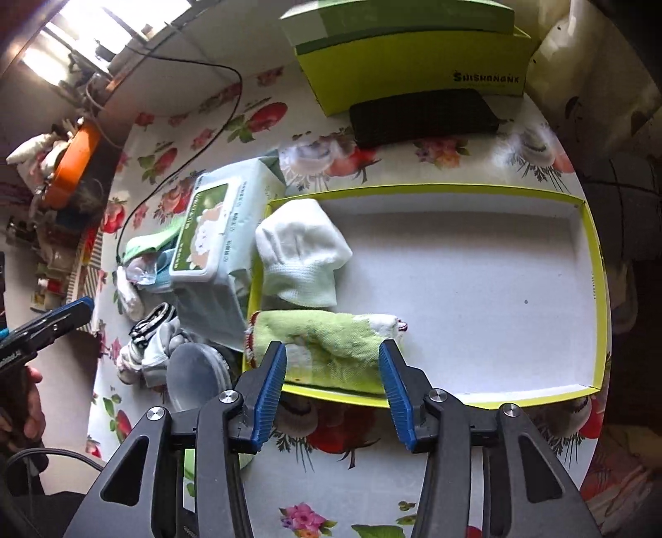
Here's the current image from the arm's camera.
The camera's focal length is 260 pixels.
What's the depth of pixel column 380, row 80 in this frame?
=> About 21.6 cm
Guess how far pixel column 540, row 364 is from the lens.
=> About 13.7 cm
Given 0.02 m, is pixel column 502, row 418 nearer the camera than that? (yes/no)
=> No
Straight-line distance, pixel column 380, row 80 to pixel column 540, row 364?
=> About 31.7 cm
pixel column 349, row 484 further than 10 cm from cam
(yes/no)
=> Yes
